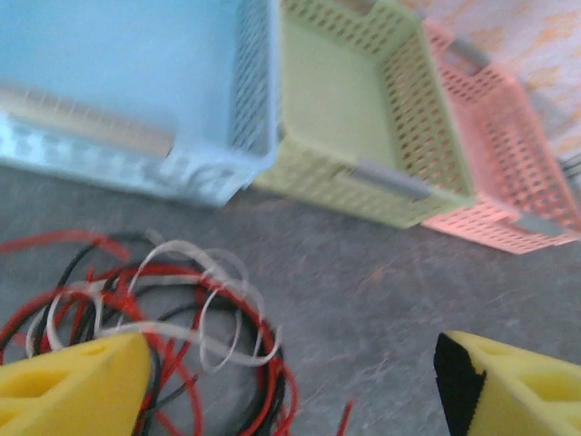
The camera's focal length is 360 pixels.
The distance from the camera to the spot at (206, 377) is 0.231 meters.
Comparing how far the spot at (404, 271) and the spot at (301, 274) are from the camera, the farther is the spot at (404, 271).
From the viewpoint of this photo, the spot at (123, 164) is 0.223 meters away.
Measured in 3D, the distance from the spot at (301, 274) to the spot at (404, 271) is 0.125 meters.
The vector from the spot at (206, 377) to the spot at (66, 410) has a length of 0.182 meters.
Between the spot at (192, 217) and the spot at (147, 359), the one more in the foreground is the spot at (147, 359).
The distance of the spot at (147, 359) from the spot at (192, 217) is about 0.188 meters.
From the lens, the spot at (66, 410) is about 0.063 meters away.
